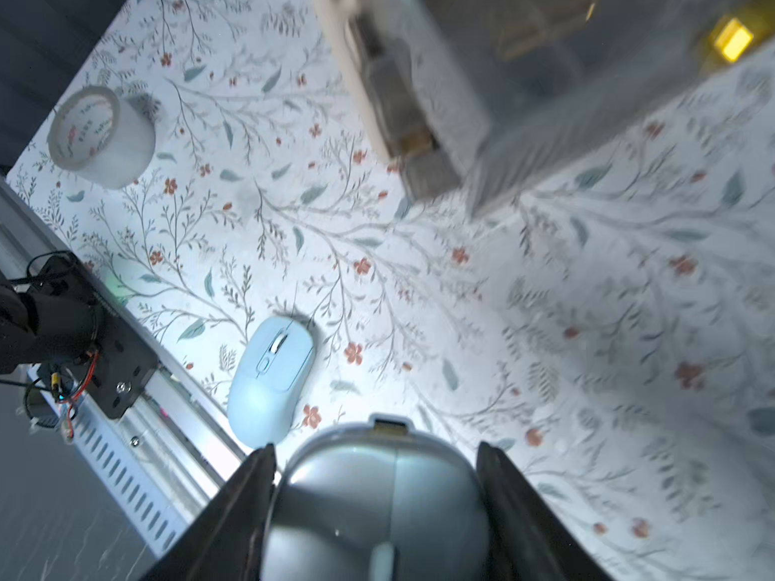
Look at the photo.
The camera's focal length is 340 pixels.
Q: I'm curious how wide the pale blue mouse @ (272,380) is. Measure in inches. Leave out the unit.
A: 2.2
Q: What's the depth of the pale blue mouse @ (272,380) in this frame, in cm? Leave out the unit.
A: 27.6
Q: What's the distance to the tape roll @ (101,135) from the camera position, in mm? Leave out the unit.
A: 384
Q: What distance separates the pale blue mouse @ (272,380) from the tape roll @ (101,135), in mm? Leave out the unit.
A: 342
